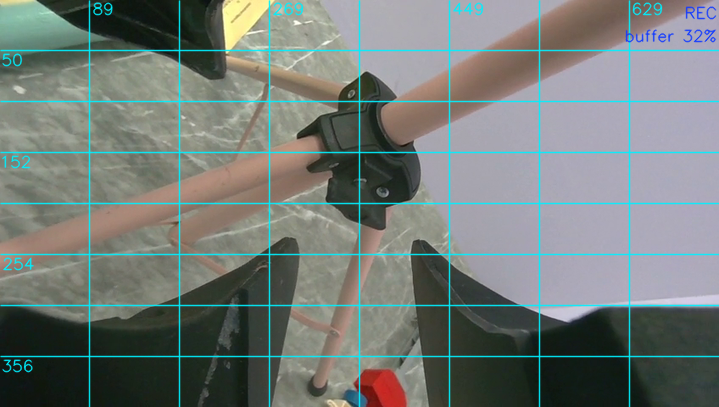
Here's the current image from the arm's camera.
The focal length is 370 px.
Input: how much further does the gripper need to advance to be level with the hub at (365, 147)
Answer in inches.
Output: approx. 1.3 in
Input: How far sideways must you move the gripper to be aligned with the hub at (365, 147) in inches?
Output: right 0.2 in
